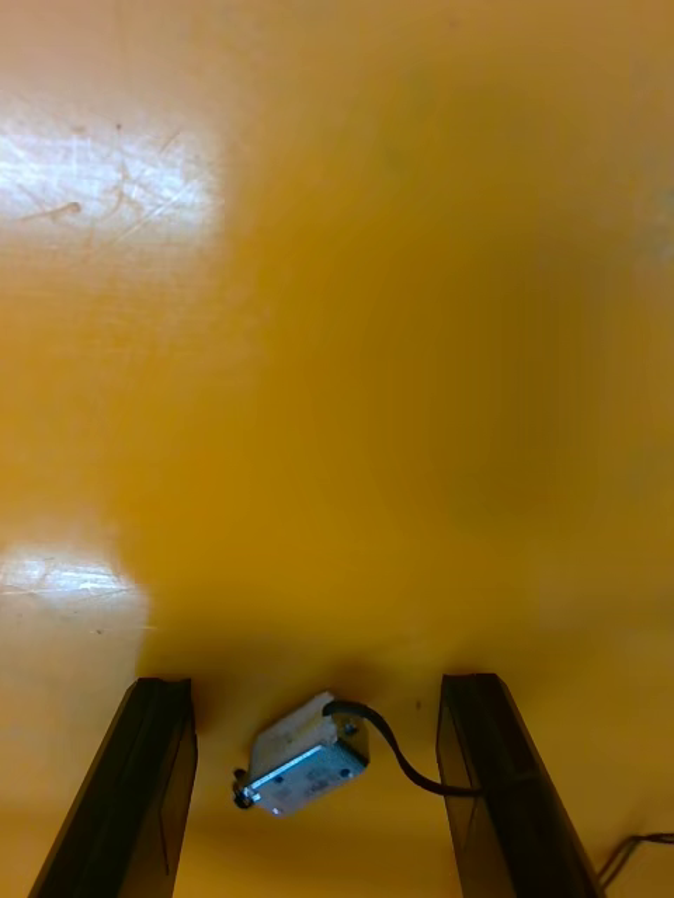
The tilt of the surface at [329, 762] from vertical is 87 degrees.
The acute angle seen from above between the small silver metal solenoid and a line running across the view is 39 degrees.
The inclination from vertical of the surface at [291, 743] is 6 degrees.
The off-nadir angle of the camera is 23 degrees.
